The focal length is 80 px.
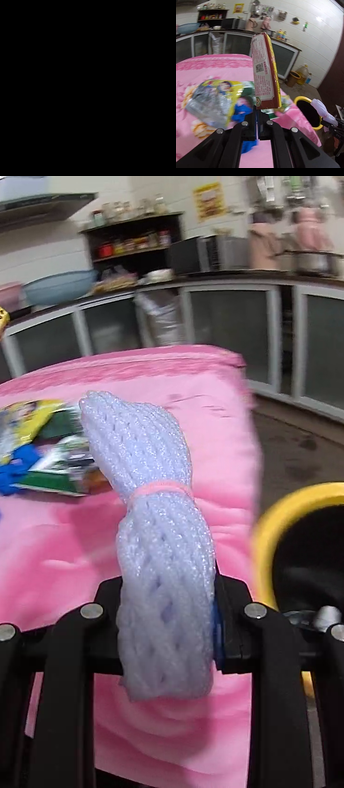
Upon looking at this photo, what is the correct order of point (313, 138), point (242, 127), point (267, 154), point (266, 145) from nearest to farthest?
1. point (242, 127)
2. point (267, 154)
3. point (266, 145)
4. point (313, 138)

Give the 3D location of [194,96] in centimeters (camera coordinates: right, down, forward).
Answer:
(-21.8, 4.0, 19.8)

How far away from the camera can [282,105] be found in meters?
0.240

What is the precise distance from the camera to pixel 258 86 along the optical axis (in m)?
0.106

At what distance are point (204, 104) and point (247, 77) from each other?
26.5 cm

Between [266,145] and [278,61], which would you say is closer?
[266,145]

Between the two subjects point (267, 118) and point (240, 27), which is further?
point (240, 27)

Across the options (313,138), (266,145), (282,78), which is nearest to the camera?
(266,145)

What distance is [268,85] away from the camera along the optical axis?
0.102 metres

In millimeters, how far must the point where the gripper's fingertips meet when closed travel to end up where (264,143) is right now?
140

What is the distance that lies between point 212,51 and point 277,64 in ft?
4.701

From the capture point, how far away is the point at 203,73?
341 mm

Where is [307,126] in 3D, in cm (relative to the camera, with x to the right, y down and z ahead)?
(20.6, 17.5, 25.6)

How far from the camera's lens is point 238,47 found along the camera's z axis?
1311 millimetres

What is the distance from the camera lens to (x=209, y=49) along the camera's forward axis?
1.393m

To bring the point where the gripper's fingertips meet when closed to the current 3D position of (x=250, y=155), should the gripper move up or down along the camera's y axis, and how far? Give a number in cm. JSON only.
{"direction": "down", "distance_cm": 14.3}

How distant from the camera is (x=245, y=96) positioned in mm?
301

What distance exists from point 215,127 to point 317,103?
30.4 centimetres

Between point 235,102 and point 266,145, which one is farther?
point 235,102

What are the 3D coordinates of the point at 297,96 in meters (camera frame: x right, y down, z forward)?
(0.691, 0.219, 1.335)

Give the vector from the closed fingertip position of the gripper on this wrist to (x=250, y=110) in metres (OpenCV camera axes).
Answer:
(-0.022, 0.046, 0.116)

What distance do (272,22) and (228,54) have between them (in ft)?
4.682

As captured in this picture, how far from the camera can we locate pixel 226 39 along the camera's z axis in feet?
4.069

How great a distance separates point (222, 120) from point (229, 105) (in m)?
0.054

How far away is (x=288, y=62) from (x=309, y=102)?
2.931 feet

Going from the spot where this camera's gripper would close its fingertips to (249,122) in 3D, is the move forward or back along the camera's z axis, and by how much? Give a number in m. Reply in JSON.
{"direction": "back", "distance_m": 0.048}

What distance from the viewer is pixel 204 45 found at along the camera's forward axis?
1.249 m
